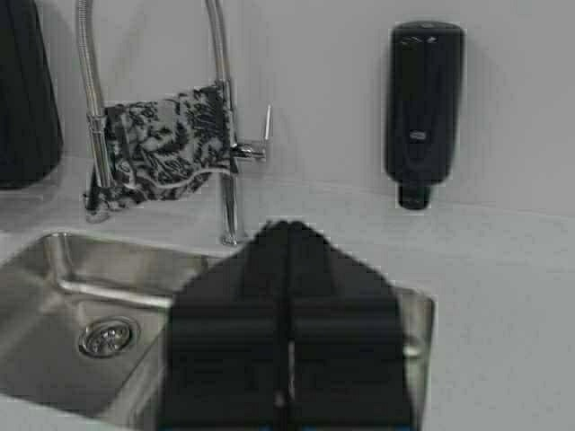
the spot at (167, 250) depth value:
1012 mm
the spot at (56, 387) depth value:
920 mm
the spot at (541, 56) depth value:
818 mm
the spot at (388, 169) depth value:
871 mm
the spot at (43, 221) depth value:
1094 mm
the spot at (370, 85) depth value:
900 mm
